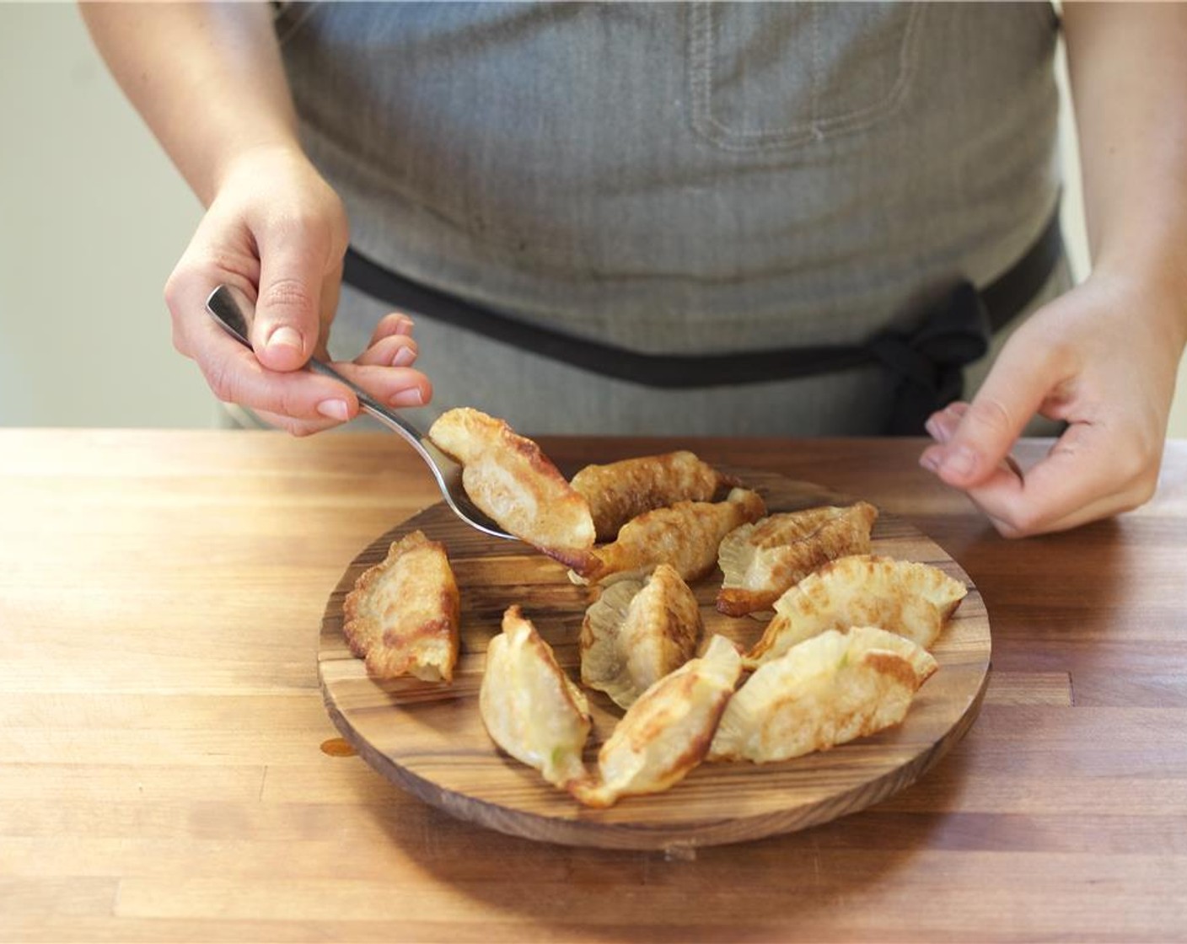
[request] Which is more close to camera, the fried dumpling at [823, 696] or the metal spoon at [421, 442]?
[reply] The fried dumpling
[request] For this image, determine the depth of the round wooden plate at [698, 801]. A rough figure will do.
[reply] 78 centimetres
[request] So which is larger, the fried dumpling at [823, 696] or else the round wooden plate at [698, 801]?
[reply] The round wooden plate
